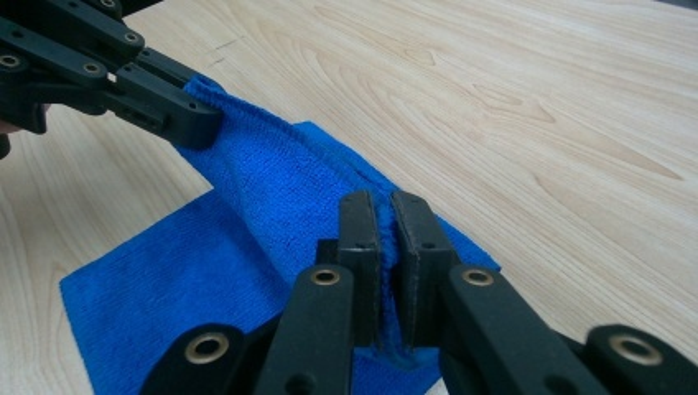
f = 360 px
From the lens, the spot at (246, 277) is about 18 cm away.
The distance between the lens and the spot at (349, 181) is 11 cm.
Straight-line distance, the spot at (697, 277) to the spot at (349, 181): 17 cm.
